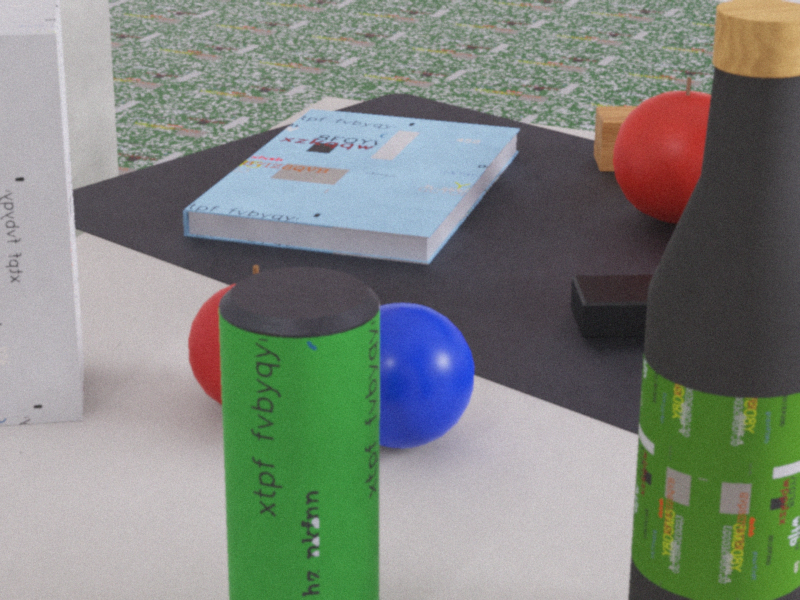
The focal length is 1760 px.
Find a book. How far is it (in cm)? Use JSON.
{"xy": [357, 186], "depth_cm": 103.9}
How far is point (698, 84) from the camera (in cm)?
464.2
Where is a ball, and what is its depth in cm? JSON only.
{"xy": [421, 375], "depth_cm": 73.2}
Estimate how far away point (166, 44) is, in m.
4.994
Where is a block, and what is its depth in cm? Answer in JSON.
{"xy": [610, 305], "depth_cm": 86.9}
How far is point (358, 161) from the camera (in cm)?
108.3
